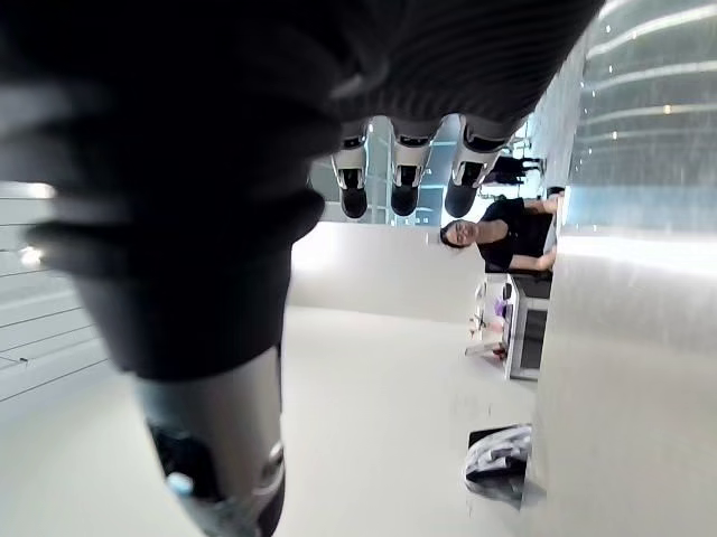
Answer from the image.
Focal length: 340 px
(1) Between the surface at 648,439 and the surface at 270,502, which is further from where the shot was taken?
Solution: The surface at 648,439
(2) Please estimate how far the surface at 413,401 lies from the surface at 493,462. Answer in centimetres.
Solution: Approx. 65.0 cm
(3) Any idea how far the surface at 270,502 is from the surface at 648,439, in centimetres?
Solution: Approx. 25.6 cm
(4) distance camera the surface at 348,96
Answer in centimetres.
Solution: Approx. 7.3 cm
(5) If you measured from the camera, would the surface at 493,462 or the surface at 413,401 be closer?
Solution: The surface at 493,462
